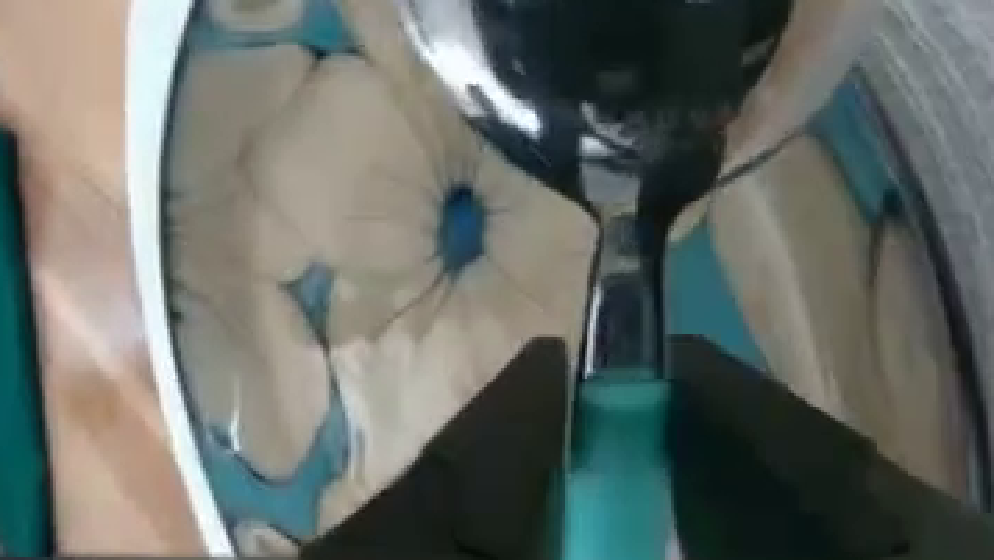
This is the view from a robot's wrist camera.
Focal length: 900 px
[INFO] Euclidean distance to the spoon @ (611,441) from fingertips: 1.8 centimeters
